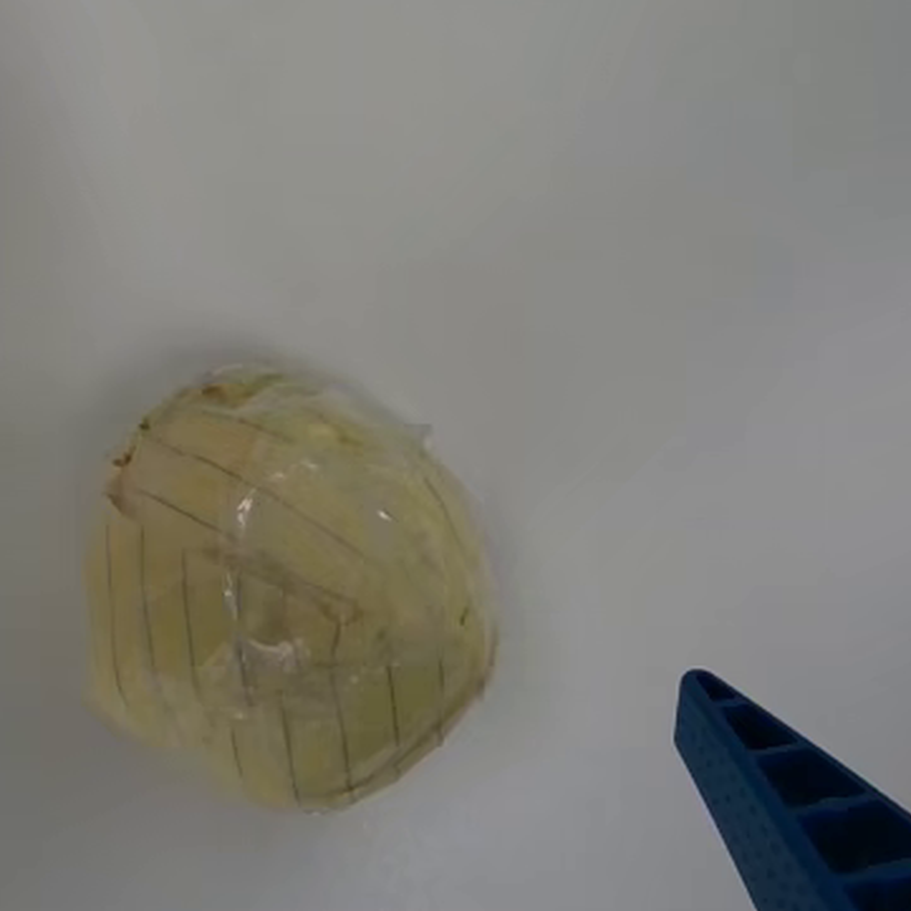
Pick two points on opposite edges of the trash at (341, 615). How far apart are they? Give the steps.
Real size ≈ 6.4 cm
Edges: (105, 489), (481, 691)
Size in pixels = √((481 − 105)² + (691 − 489)²) = 427 px
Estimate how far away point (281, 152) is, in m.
0.20
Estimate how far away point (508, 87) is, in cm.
20.4
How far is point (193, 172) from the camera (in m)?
0.19
